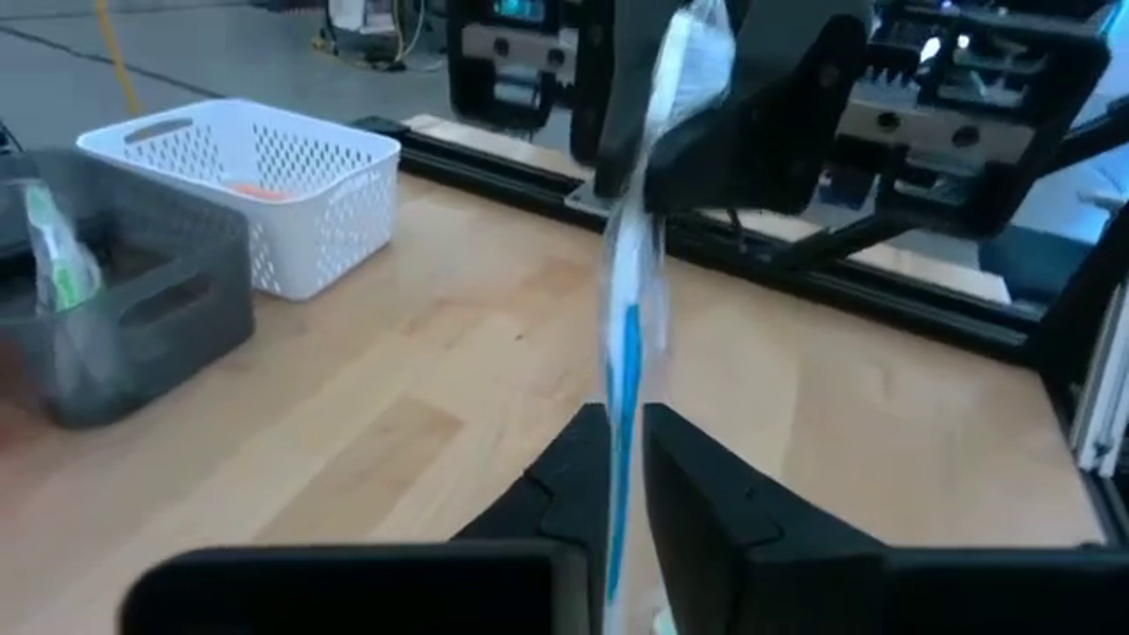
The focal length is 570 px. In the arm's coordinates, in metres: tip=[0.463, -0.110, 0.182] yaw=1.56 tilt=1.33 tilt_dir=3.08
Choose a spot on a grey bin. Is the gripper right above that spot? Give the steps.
Grey bin: pixel (96, 358)
Going straight down, the gripper lands: below the picture
Gap right in the picture ≈ -0.233 m
Gap up in the picture ≈ 0.152 m
Picture right, in the arm's axes = (cos(yaw), sin(yaw)) = (cos(1.56), sin(1.56)) = (0.011, 1.000)
Picture up, in the arm's axes = (-sin(yaw), cos(yaw)) = (-1.000, 0.011)
Move = gap right × picture right + gap up × picture up = -0.233 × (0.011, 1.000) + 0.152 × (-1.000, 0.011) = (-0.155, -0.231) m
New position = tip + move = (0.463, -0.110) + (-0.155, -0.231) = (0.308, -0.341) m
Distance to move = √((-0.155)² + (-0.231)²) = 0.278 m
Lined up (within 0.02 m)? 0.278 ≥ 0.02, so no
